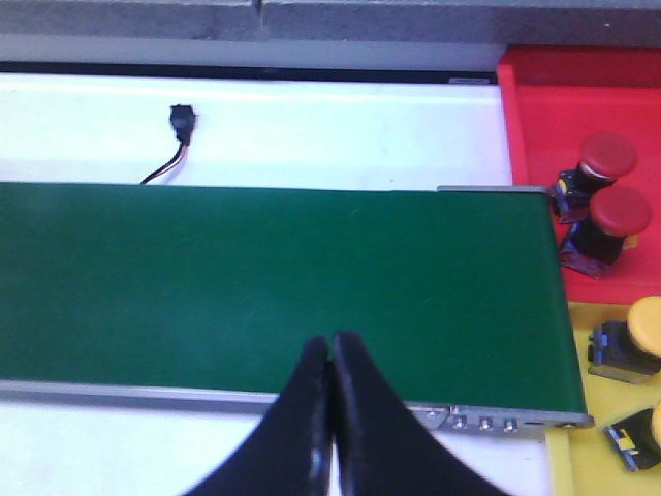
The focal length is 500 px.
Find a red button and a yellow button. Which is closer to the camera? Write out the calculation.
Red button: pixel (621, 211), depth ≈ 32.9 cm
Yellow button: pixel (643, 319), depth ≈ 29.7 cm
Depths: 29.7 < 32.9
Closer to the camera: yellow button
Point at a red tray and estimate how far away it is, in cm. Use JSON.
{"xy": [565, 93], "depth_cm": 46.9}
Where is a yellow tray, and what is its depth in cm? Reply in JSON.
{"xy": [586, 469], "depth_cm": 32.3}
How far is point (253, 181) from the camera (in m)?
0.44
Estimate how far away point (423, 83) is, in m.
0.49
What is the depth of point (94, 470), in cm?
33.5
